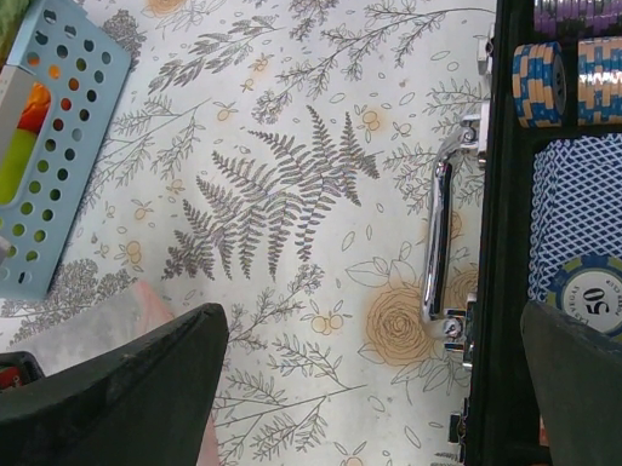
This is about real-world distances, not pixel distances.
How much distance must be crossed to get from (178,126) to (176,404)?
0.29 m

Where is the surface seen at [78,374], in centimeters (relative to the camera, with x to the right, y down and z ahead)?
(-4.1, 2.5, 9.8)

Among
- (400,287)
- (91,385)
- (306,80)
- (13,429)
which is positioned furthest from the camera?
(306,80)

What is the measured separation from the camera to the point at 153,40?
41.2 centimetres

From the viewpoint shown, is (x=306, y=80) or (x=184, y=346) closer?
(x=184, y=346)

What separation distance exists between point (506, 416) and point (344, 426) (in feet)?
0.32

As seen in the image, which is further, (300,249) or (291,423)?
(300,249)

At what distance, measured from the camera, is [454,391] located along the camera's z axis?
254 mm

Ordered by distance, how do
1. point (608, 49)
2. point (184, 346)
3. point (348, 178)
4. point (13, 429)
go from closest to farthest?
1. point (13, 429)
2. point (184, 346)
3. point (608, 49)
4. point (348, 178)

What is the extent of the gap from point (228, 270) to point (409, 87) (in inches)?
6.11

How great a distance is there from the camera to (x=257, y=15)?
0.37 m

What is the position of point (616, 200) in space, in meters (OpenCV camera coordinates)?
(0.133, -0.015, 0.214)

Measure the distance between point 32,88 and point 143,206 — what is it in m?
0.09

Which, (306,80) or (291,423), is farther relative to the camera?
(306,80)

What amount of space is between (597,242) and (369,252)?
0.12m

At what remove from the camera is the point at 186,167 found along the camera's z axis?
367 mm

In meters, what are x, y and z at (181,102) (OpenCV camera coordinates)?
(-0.089, -0.092, 0.384)

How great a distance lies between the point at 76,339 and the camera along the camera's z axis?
37.1cm

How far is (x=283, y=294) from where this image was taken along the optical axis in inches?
12.20

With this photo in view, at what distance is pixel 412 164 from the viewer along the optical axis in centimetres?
29.4

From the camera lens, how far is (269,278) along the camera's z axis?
0.32 meters

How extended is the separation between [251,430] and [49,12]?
0.28 meters

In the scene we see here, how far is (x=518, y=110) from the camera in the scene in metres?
0.23
